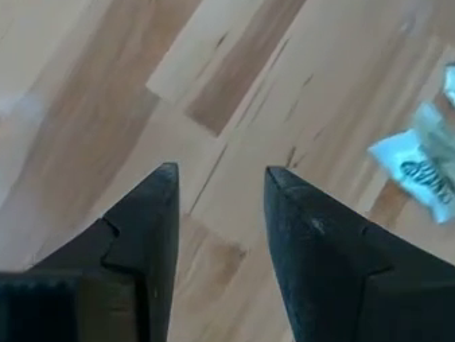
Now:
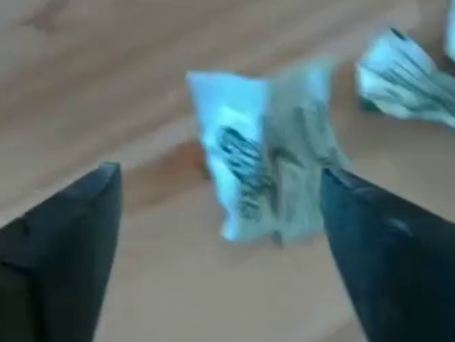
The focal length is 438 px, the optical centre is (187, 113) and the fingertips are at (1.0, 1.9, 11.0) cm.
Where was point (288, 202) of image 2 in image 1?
out of view
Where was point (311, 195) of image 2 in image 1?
out of view
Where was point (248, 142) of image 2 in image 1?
[419, 163]
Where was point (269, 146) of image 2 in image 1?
[431, 159]
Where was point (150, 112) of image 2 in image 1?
[359, 178]
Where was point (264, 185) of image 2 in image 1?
[442, 180]
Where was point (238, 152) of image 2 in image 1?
[419, 171]
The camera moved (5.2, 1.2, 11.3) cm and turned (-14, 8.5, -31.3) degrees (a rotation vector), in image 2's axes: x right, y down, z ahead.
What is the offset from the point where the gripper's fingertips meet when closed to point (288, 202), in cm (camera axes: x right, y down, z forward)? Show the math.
Same point in image 1: out of view, so can't triangulate
Estimated depth: about 13.9 cm
Right of the camera = (x - centre x) * depth / focal length = (288 - 187) * 13.9 / 438 = 3.2 cm
Down from the camera = (y - centre y) * depth / focal length = (202 - 113) * 13.9 / 438 = 2.8 cm
From the fingertips = (right, down, depth) - fingertips = (3.2, 2.8, 13.9) - (1.0, 1.9, 11.0) = (2.2, 0.9, 2.9) cm
Between the fingers? no
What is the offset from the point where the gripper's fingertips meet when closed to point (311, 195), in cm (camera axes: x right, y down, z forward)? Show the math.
Same point in image 1: out of view, so can't triangulate
Estimated depth: about 14.1 cm
Right of the camera = (x - centre x) * depth / focal length = (311 - 187) * 14.1 / 438 = 4.0 cm
Down from the camera = (y - centre y) * depth / focal length = (195 - 113) * 14.1 / 438 = 2.6 cm
From the fingertips = (right, down, depth) - fingertips = (4.0, 2.6, 14.1) - (1.0, 1.9, 11.0) = (3.0, 0.7, 3.1) cm
Between the fingers? no
